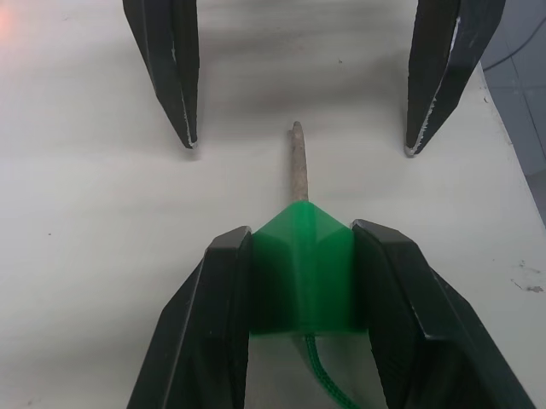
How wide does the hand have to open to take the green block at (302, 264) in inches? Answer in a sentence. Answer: The green block at (302, 264) measures 1.0in across.
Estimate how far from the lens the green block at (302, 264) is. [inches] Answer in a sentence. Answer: The distance from the camera to the green block at (302, 264) comes out to 3.0in.
